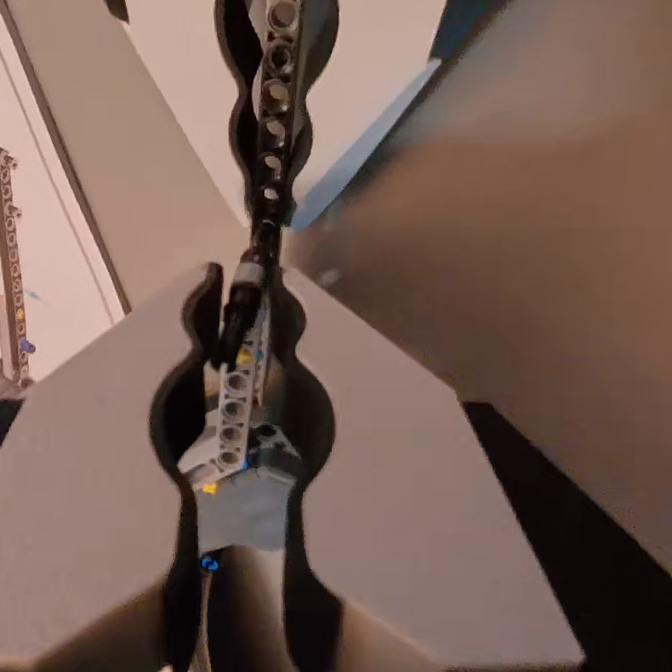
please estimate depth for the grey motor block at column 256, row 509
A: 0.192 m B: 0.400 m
A
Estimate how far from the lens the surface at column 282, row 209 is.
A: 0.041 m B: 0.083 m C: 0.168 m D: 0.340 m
C
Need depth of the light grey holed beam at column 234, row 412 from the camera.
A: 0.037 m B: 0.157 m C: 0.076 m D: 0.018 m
B
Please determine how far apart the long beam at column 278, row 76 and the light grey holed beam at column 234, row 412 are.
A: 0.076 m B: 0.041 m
A
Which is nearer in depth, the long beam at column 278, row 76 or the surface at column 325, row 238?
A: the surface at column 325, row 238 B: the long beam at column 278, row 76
B
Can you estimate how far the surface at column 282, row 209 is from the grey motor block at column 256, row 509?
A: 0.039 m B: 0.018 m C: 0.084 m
C
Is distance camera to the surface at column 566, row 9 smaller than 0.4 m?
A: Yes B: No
A
